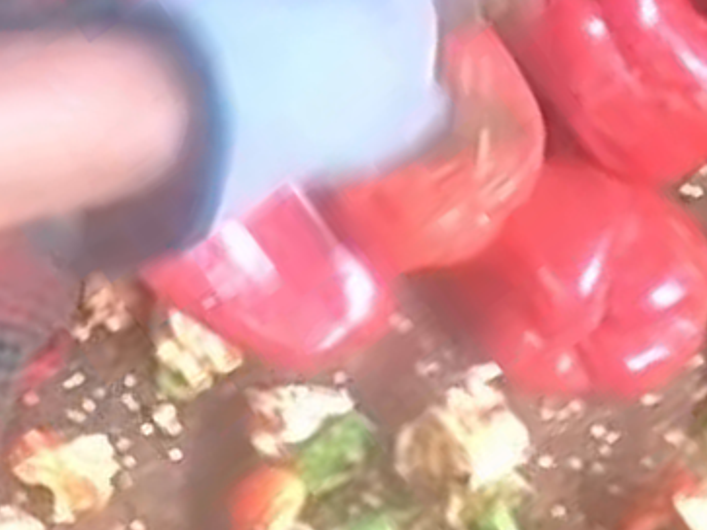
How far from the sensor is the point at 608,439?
575 millimetres

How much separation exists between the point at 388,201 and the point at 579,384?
114mm

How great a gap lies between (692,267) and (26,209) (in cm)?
28.9

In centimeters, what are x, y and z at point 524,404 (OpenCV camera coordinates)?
(6.4, 5.2, 58.0)

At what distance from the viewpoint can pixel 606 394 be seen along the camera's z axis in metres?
0.578

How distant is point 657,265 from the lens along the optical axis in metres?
0.546

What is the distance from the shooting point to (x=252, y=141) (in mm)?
352

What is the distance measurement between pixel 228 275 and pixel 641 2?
172 millimetres

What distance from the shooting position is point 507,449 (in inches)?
21.41

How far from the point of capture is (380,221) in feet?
1.697

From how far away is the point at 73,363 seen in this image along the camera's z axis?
0.589 m

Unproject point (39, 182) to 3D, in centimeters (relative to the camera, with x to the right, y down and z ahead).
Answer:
(-6.6, -1.8, 33.1)

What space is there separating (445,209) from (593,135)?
2.83 inches

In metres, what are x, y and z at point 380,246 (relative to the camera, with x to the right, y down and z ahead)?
(0.009, -0.006, 0.523)

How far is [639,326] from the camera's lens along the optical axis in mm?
559

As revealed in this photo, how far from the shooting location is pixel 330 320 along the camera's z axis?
0.565 m
